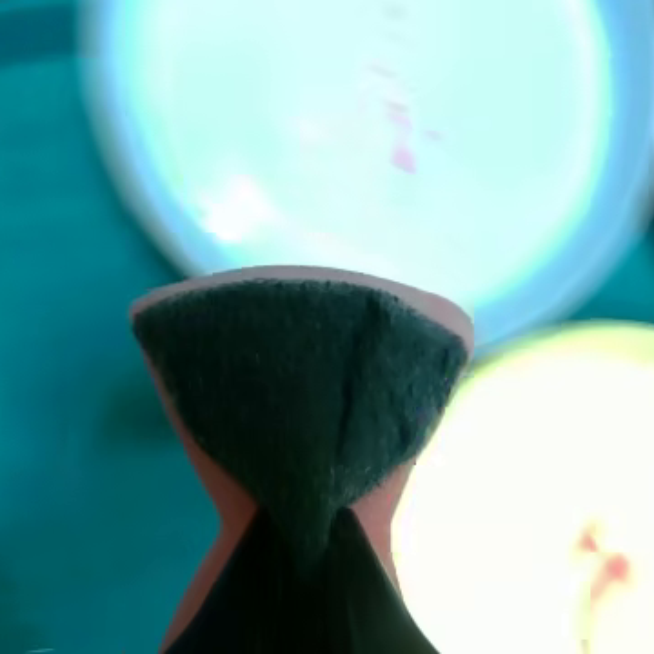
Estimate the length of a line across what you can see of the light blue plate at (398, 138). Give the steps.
Physical span ≈ 17.9 cm
Edge pixels: (117, 175), (653, 175)
Apparent span = 653 - 117 = 536 px
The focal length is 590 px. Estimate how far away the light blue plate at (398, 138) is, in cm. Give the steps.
Distance from the camera = focal length × physical span / apparent span = 590 × 17.9 / 536 = 19.7 cm
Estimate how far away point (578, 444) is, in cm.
20.8
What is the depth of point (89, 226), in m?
0.190
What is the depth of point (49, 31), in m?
0.183
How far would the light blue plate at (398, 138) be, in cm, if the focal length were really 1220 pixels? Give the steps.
Distance from the camera = focal length × physical span / apparent span = 1220 × 17.9 / 536 = 40.7 cm
